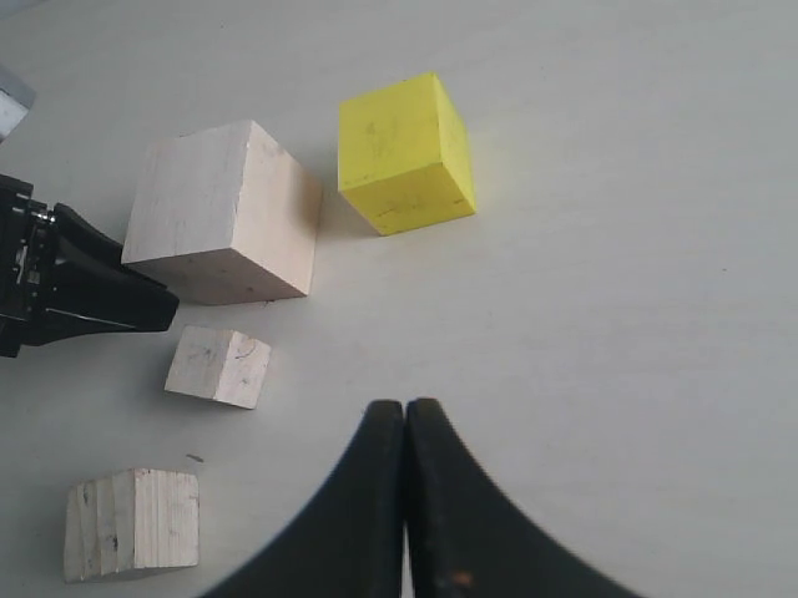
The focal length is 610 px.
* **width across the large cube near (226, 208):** 0.11 m.
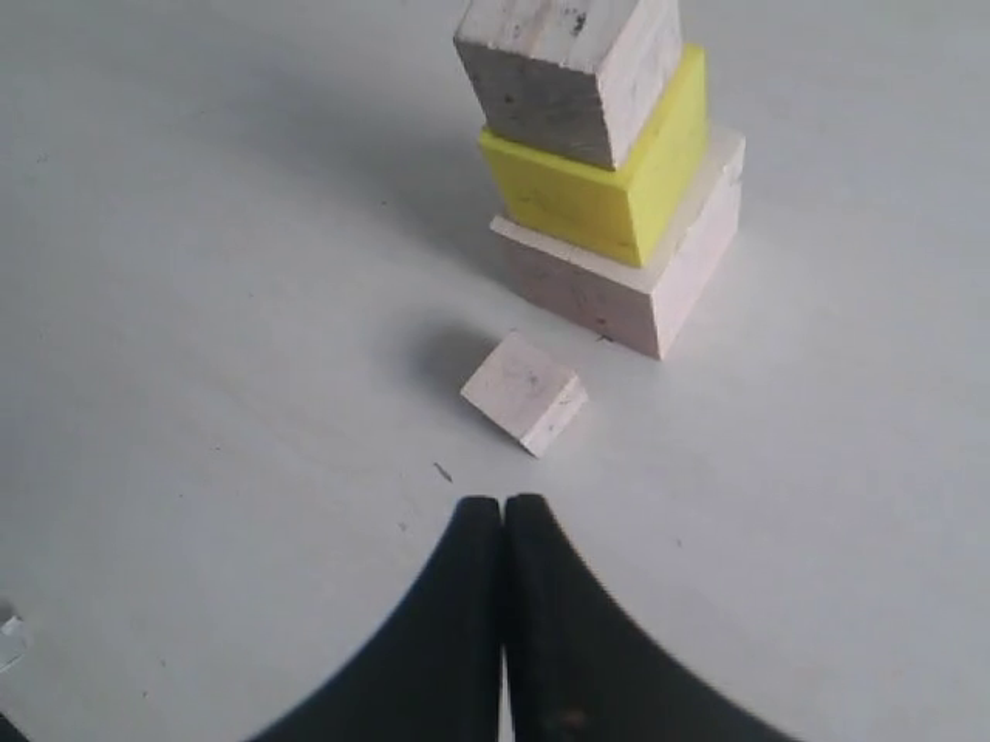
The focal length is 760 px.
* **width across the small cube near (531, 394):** 0.05 m.
